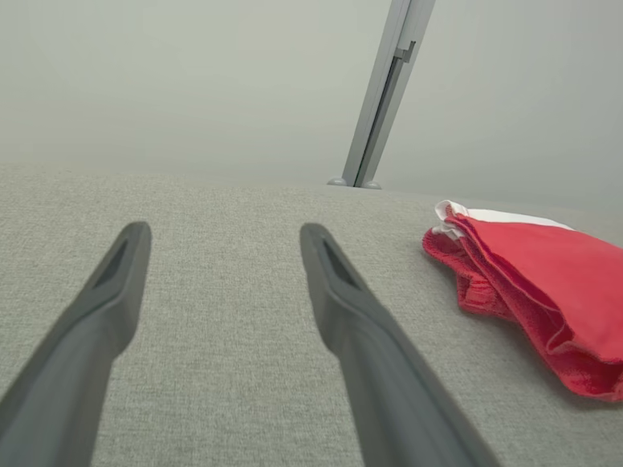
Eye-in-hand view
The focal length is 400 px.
nearer the camera? the spot at [344, 6] or the spot at [242, 457]
The spot at [242, 457].
Along the optical axis, what's the offset from the spot at [121, 270] to the spot at [177, 391]?
Roughly 12.3 centimetres.
Along the viewing direction, how far away is the spot at [21, 211]?
Roughly 30.2 centimetres.
If I'm looking through this camera, how far away is the spot at [35, 246]?
Roughly 26.8 centimetres.
What's the range from the camera to the spot at [209, 201]?
Roughly 37.9 centimetres.
how far is it the spot at [242, 457] to the spot at [177, 391]
Roughly 4.7 centimetres.
Please estimate how far the spot at [35, 246] lies from the spot at [209, 201].
Roughly 16.0 centimetres.
